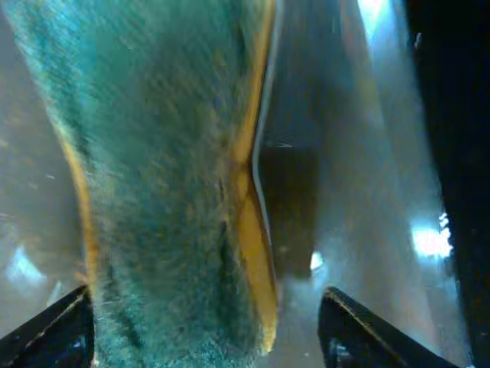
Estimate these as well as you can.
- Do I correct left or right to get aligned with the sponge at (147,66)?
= left
